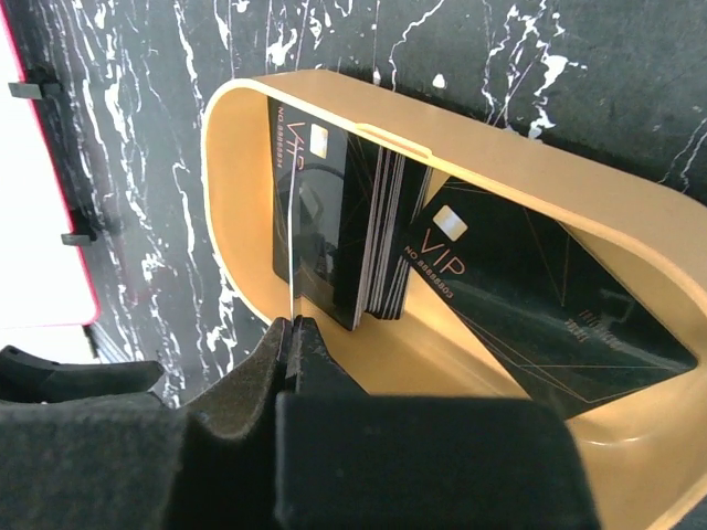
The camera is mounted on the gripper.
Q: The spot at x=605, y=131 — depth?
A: The spot at x=605, y=131 sits 13.2 centimetres from the camera.
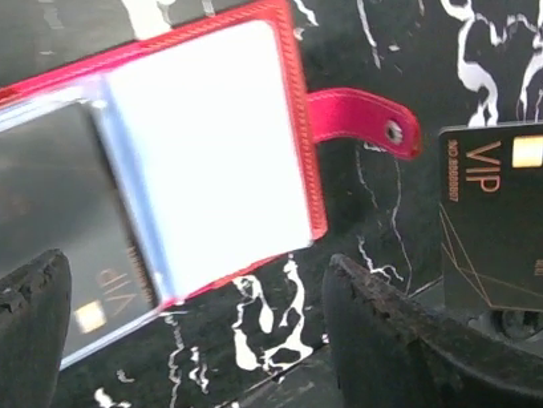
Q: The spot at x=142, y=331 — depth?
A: The spot at x=142, y=331 sits 23.4 centimetres from the camera.
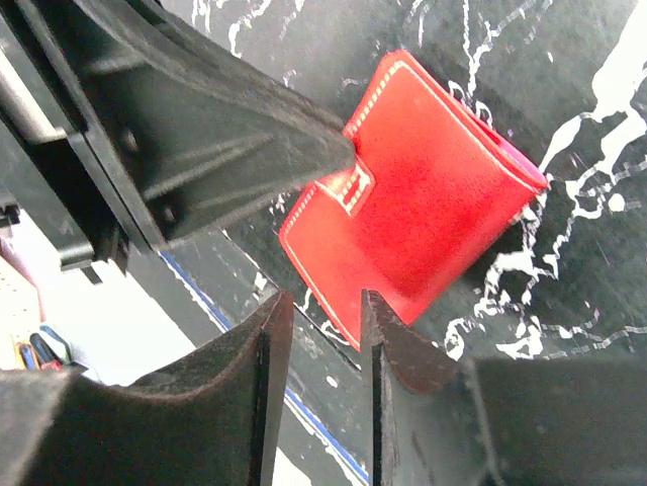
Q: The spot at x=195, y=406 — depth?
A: The spot at x=195, y=406 sits 6.6 centimetres from the camera.
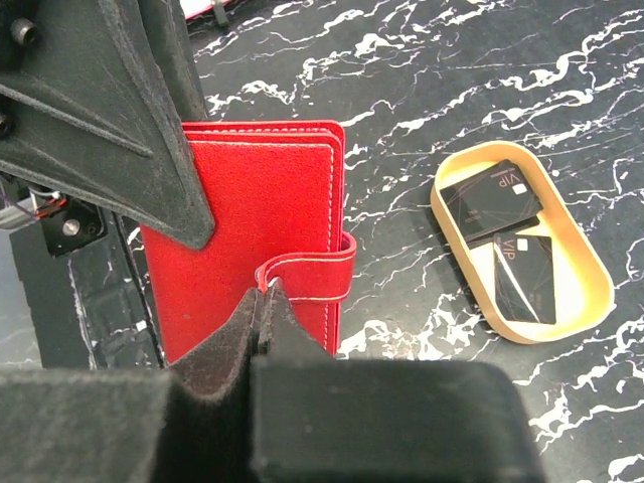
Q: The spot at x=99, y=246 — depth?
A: The spot at x=99, y=246 sits 47.3 centimetres from the camera.
